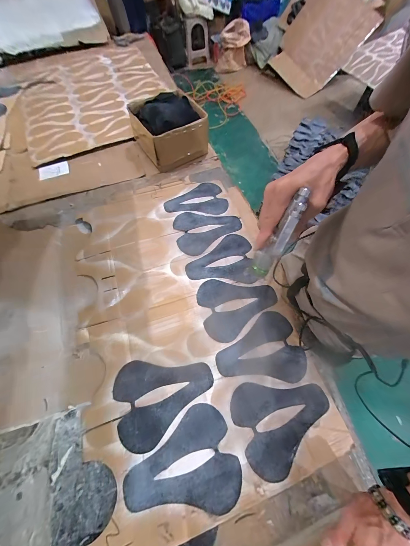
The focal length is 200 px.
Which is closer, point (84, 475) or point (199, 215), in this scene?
point (84, 475)

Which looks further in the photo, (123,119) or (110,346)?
(123,119)

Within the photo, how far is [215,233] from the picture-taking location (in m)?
0.72

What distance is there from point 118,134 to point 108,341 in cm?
106.9

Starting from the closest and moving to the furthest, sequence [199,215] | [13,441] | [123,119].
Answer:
[13,441], [199,215], [123,119]

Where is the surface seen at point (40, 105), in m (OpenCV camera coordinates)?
(-1.056, -1.077, 1.283)

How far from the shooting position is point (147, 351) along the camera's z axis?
1.823 feet

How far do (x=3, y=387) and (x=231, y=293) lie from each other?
1.921 ft

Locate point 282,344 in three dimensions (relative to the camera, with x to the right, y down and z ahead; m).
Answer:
(0.222, 0.207, 0.576)

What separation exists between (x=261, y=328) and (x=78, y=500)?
56.2 cm

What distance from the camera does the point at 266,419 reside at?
49.3 cm

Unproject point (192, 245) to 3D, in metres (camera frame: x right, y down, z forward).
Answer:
(-0.043, -0.096, 0.702)

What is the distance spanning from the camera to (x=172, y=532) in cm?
38.9

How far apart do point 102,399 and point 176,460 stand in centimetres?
22.5

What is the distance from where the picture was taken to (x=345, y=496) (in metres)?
0.44

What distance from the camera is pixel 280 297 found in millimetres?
636

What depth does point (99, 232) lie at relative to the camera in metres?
0.73

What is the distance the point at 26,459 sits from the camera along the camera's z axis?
0.45 meters

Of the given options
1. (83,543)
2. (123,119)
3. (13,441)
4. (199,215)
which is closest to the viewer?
(83,543)

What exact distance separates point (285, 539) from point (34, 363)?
26.09 inches

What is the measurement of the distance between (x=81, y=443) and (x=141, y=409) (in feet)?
0.46

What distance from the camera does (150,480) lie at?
432 mm

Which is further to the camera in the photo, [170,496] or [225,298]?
[225,298]
